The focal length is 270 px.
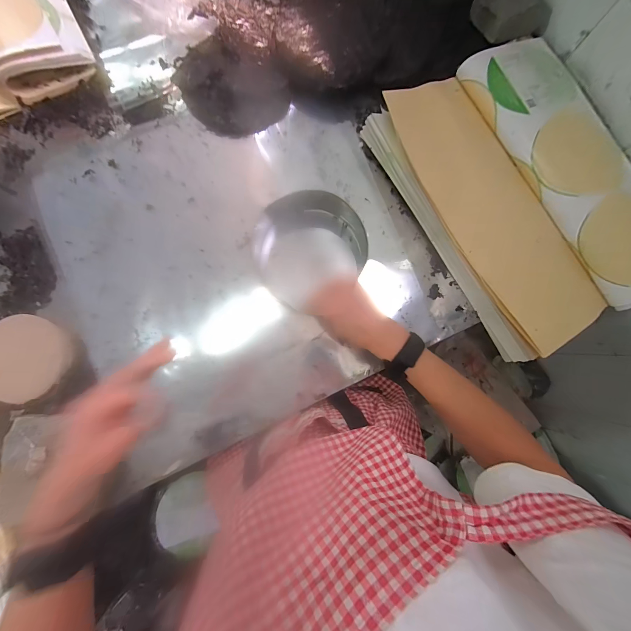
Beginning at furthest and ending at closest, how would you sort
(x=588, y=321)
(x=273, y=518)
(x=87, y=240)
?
(x=87, y=240)
(x=588, y=321)
(x=273, y=518)

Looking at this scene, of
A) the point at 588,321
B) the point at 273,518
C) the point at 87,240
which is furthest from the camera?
the point at 87,240

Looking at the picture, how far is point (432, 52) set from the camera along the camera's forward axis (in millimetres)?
490

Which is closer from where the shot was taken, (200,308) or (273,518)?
(273,518)

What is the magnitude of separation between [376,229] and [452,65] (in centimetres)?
34.0

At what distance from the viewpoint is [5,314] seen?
454 mm

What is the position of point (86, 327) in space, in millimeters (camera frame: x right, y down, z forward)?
(-384, 20, 451)

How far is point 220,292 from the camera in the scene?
1.528 ft

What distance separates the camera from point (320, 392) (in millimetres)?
458

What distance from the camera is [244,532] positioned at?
22.0cm

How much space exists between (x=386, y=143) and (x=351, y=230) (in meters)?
0.159

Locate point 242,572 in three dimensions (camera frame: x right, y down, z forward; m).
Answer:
(-0.054, 0.190, 0.199)

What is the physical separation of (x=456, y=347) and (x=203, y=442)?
848mm

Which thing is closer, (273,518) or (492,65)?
(273,518)

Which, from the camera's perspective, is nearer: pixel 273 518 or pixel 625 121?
pixel 273 518

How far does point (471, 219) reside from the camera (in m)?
0.462

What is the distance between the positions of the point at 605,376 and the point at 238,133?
1.047 metres

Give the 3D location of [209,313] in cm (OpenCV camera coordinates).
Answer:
(-18.3, -0.4, 46.4)

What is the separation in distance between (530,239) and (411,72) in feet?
1.189

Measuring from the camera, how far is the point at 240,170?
1.621 ft

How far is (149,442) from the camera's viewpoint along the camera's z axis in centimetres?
42.9

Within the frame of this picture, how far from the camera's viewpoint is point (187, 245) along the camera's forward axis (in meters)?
0.475

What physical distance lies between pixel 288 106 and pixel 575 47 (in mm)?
513
